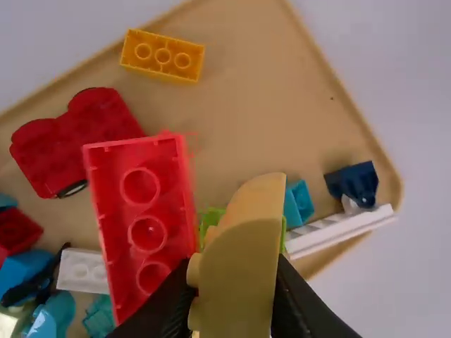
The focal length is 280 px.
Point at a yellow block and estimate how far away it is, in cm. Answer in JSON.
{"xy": [163, 55], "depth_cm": 23.6}
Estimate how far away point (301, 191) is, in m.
0.242
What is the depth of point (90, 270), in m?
0.224
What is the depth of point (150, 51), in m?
0.232
